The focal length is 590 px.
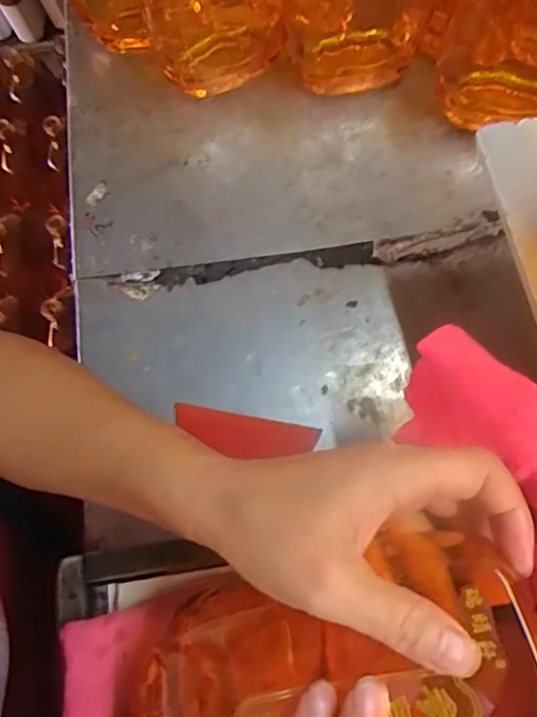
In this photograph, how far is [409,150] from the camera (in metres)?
0.454

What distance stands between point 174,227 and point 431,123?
0.744 ft

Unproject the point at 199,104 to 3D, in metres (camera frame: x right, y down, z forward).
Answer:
(-0.056, -0.205, 0.457)

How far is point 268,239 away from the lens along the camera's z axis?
42.3cm

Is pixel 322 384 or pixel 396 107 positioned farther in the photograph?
pixel 396 107

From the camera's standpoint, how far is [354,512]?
9.01 inches

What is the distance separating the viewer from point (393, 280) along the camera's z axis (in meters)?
0.416

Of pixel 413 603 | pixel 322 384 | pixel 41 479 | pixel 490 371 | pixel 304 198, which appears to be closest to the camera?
pixel 413 603

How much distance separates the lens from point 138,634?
298 millimetres

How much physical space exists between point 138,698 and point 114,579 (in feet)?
0.180

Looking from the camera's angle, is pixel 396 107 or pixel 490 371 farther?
pixel 396 107

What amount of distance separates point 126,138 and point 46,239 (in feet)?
1.389

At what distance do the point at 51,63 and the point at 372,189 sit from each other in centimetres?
96.8

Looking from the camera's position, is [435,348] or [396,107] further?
[396,107]

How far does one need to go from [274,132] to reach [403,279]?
0.512ft

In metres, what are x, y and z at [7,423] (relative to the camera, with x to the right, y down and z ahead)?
(-0.129, 0.031, 0.299)

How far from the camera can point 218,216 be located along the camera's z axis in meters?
0.424

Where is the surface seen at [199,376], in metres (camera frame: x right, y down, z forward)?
(-0.045, 0.010, 0.393)

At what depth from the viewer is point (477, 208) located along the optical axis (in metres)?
0.428

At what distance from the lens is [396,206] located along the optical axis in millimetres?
431

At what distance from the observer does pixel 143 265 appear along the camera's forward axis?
413 mm

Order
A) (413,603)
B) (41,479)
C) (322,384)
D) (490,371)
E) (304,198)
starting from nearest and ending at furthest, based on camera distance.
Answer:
(413,603) → (490,371) → (41,479) → (322,384) → (304,198)

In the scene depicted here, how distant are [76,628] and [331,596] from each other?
0.149 meters
